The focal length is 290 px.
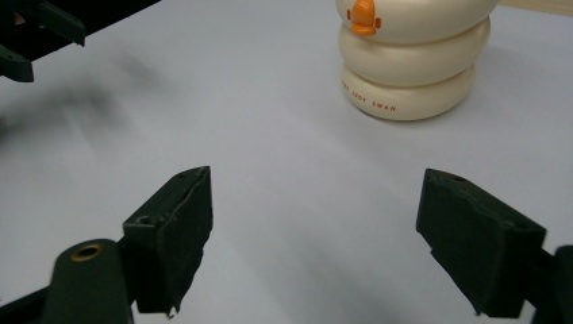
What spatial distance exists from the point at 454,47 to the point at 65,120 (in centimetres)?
39.4

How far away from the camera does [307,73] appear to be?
0.295m

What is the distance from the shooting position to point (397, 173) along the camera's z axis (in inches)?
7.90

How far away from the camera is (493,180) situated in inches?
7.21

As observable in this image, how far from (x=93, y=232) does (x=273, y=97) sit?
0.189m

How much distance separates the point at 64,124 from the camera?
333 millimetres

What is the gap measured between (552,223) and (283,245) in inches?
5.97

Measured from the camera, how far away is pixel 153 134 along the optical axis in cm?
28.8

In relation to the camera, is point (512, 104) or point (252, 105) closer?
point (512, 104)

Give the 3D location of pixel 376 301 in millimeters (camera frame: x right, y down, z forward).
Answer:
(48, 74, 154)

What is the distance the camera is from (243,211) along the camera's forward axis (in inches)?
8.19

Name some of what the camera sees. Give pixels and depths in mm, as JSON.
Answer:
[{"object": "holder", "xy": [408, 57], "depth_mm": 183}]

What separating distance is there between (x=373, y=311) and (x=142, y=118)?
0.923 ft

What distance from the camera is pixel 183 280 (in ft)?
0.246

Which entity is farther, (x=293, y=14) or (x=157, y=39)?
(x=157, y=39)

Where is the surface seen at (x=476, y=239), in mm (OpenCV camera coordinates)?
(47, 19, 72)

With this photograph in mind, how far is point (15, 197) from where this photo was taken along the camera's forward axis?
0.270 m

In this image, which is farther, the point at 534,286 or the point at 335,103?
the point at 335,103
